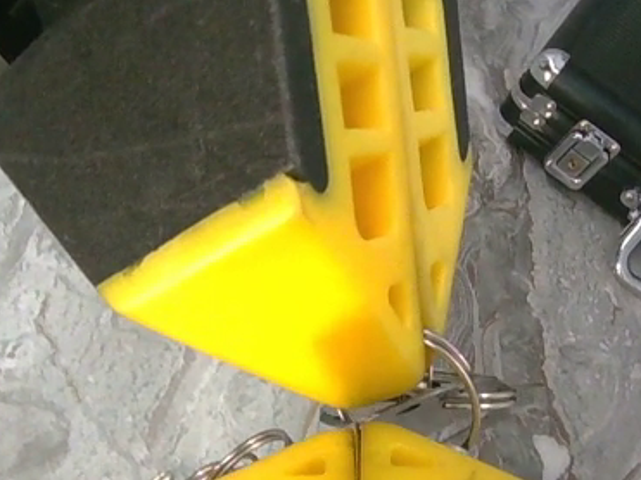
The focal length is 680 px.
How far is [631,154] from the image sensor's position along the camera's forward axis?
0.35m

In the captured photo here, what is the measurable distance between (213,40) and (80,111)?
0.073 feet

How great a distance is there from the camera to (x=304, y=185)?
0.07 metres

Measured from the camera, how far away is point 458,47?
10.5 centimetres

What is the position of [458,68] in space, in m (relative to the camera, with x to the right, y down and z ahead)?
(0.022, -0.027, 0.105)

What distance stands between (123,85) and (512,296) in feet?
0.97

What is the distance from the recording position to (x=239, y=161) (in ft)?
0.23

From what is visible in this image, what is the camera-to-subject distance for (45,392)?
0.26 m

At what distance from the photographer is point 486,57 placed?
1.435 ft

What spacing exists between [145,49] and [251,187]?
20 millimetres

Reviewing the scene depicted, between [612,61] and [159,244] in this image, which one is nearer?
[159,244]

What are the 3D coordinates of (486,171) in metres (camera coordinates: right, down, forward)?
(0.096, -0.039, 0.383)

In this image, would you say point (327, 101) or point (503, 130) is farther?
point (503, 130)

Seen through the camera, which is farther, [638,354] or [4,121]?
[638,354]

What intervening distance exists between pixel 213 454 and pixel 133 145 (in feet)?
0.69

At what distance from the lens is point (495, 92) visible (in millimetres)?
421

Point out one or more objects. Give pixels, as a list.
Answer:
- thin metal key [403,404]
- keyring [462,366]

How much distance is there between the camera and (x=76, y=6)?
0.08 meters
